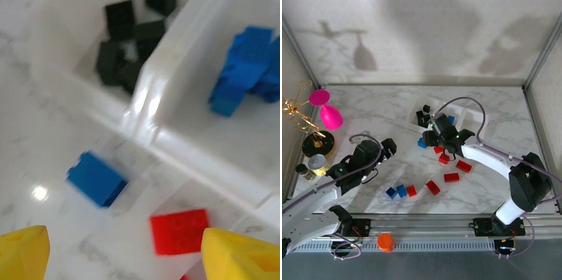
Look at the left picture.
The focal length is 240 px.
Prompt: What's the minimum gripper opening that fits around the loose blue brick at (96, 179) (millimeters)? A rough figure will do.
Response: 30 mm.

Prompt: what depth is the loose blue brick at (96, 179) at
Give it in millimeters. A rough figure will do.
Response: 196 mm.

